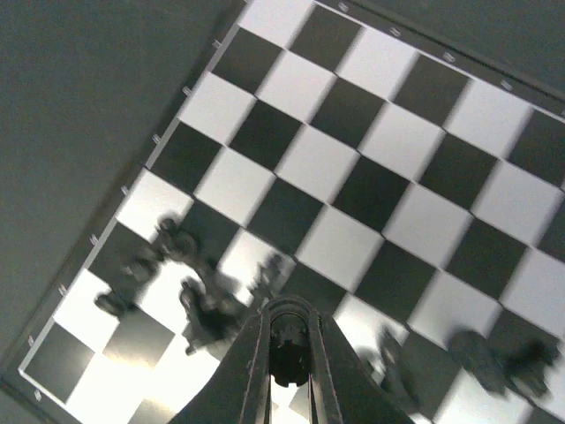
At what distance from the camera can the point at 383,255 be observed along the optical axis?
17.0 centimetres

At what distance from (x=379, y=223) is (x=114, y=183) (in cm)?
15.4

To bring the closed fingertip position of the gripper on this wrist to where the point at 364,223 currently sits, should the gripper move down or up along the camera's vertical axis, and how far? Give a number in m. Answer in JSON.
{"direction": "up", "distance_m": 0.028}

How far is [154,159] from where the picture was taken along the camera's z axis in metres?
0.189

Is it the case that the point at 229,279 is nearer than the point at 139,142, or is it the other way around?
the point at 229,279

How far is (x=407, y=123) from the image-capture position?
0.581ft

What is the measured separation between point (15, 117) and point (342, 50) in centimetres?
20.8

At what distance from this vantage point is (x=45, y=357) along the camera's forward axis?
182mm

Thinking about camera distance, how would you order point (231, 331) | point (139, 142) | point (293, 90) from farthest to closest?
point (139, 142)
point (293, 90)
point (231, 331)

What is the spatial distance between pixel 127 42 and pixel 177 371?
0.198 meters

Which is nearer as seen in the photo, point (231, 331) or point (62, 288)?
point (231, 331)

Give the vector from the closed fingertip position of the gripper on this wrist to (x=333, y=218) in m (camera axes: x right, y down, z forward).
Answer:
(0.025, -0.030, 0.079)

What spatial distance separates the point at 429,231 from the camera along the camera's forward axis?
169 mm

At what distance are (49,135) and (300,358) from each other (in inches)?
8.53

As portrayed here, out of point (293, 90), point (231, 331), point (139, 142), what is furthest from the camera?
point (139, 142)

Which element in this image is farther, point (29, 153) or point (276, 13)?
point (29, 153)

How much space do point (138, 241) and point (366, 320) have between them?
0.409 feet

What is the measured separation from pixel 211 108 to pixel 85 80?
0.094 meters

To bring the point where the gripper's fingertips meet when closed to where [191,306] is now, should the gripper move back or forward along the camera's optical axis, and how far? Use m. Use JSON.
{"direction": "forward", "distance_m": 0.071}

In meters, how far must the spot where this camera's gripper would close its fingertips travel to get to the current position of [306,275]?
0.078

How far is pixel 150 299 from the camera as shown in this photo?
180 millimetres

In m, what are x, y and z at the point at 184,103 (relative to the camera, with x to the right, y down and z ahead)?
(-0.052, -0.061, 0.192)

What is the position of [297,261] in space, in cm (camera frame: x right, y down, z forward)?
(0.9, 2.4, 17.4)

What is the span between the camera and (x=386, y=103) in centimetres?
17.9

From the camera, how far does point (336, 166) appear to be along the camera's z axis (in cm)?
17.8

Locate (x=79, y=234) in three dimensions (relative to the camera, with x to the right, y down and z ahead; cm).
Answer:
(-11.8, 1.3, 20.4)

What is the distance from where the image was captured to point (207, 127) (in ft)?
0.618
